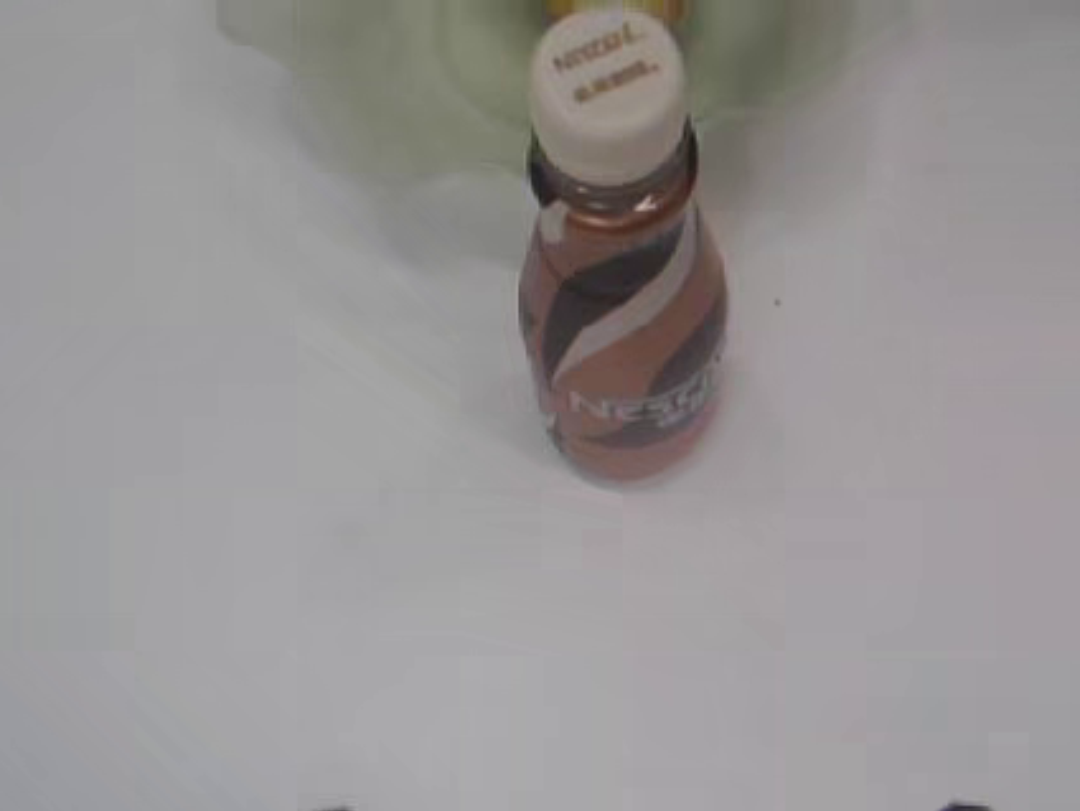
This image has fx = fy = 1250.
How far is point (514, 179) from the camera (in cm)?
43.8
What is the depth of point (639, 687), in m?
0.385
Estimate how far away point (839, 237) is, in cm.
42.7
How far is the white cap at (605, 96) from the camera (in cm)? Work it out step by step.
Actual span ≈ 3.1 cm
Opposite edges: (532, 96), (684, 96)
Apparent span = 684 − 532 = 152 px
Depth = focal length × actual span / apparent span = 1250 × 3.1 / 152 = 25.5 cm
